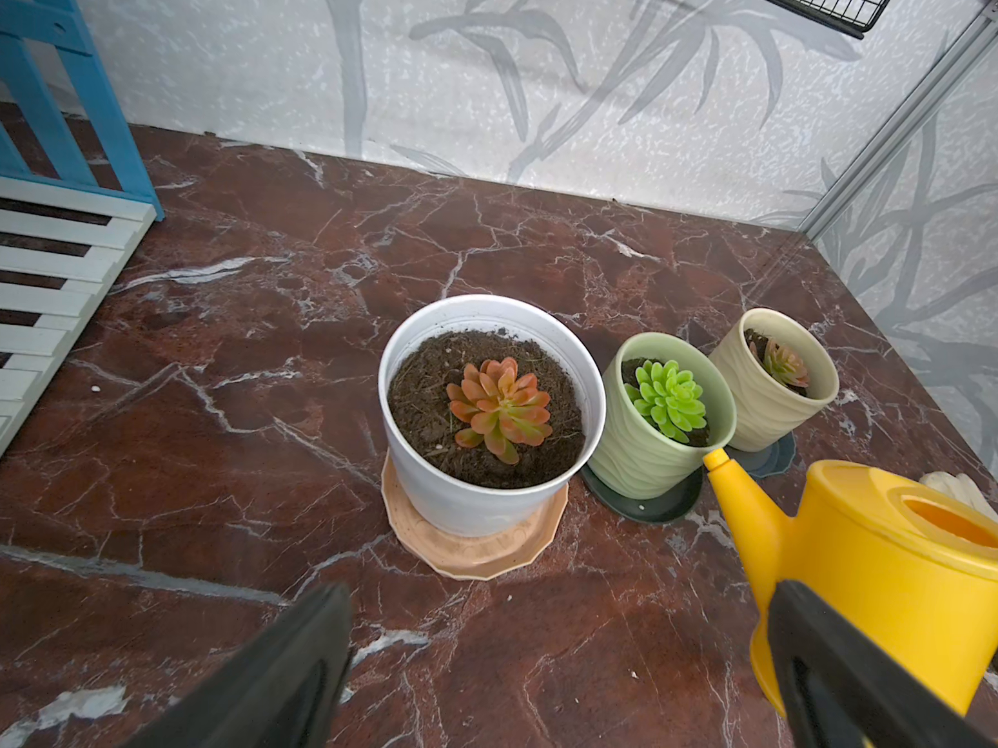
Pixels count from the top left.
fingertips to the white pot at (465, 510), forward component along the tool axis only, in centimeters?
10.7

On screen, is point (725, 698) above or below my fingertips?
below

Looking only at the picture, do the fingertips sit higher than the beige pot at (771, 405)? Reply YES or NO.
NO

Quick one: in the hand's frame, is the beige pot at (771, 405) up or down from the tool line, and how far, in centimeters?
down: 11.5

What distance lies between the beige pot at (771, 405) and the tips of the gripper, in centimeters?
33.8

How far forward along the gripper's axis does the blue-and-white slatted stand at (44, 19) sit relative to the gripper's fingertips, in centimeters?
26.0

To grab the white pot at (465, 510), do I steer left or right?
left

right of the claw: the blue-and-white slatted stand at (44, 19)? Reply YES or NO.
NO

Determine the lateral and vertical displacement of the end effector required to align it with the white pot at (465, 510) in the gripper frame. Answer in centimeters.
left: 4.7, down: 8.1

